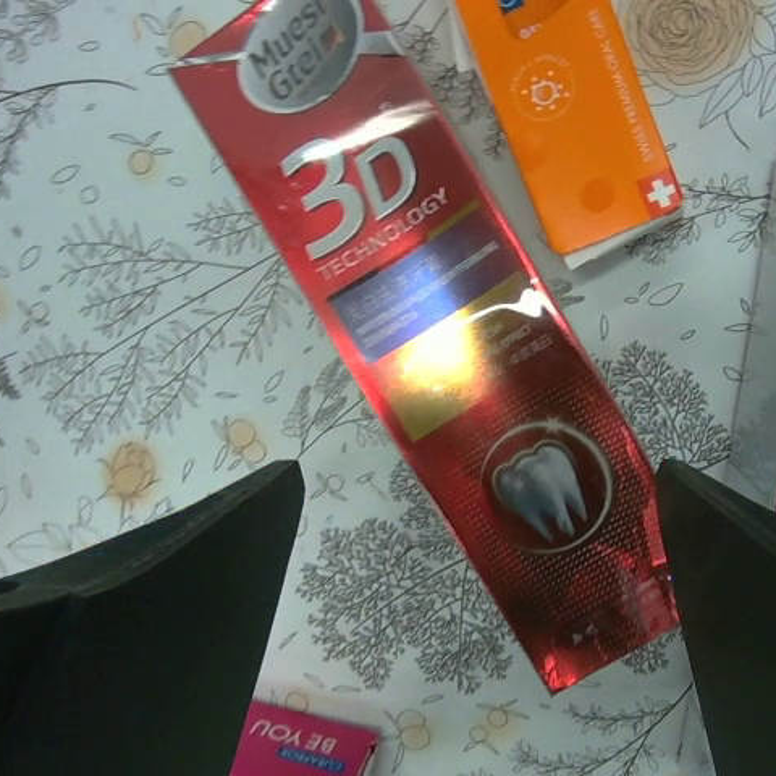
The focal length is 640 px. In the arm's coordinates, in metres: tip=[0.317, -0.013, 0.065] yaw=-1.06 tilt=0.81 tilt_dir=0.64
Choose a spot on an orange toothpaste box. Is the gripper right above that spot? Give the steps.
Orange toothpaste box: pixel (552, 57)
Spot straight below the gripper: (484, 465)
Offset right in the image ~ 0.016 m
Offset up in the image ~ 0.104 m
Image right, in the arm's axes = (cos(yaw), sin(yaw)) = (cos(-1.06), sin(-1.06)) = (0.489, -0.872)
Image up, in the arm's axes = (-sin(yaw), cos(yaw)) = (0.872, 0.489)
Move = offset right * image right + offset up * image up = 0.016 * (0.489, -0.872) + 0.104 * (0.872, 0.489) = (0.099, 0.037) m
Goal = tip + move = (0.317, -0.013) + (0.099, 0.037) = (0.416, 0.024) m
Length of the move = sqrt(0.099**2 + 0.037**2) = 0.106 m
Lined up (within 0.02 m)? 0.106 >= 0.02, so no
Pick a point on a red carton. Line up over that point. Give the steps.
Red carton: pixel (458, 346)
Spot straight below the gripper: (484, 465)
Offset right in the image ~ -0.007 m
Offset up in the image ~ 0.030 m
Image right, in the arm's axes = (cos(yaw), sin(yaw)) = (cos(-1.06), sin(-1.06)) = (0.489, -0.872)
Image up, in the arm's axes = (-sin(yaw), cos(yaw)) = (0.872, 0.489)
Move = offset right * image right + offset up * image up = -0.007 * (0.489, -0.872) + 0.030 * (0.872, 0.489) = (0.023, 0.021) m
Goal = tip + move = (0.317, -0.013) + (0.023, 0.021) = (0.340, 0.008) m
Length of the move = sqrt(0.023**2 + 0.021**2) = 0.031 m
Lined up before moving (within 0.02 m)? 0.031 >= 0.02, so no
